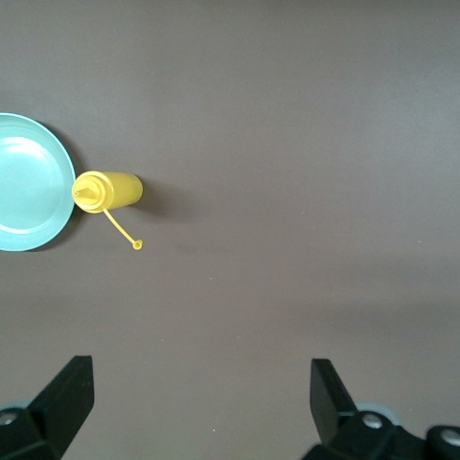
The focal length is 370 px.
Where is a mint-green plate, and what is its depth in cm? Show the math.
Position in the image: (7, 170)
Edge pixels: (7, 113), (7, 250)
Apparent size = 250 - 113 = 137 px
True size ≈ 19.9 cm
Depth = focal length · true size / apparent size = 370 · 19.9 / 137 = 53.7 cm
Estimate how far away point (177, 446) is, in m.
0.622
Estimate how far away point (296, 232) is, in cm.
55.9
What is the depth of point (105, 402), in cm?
61.2
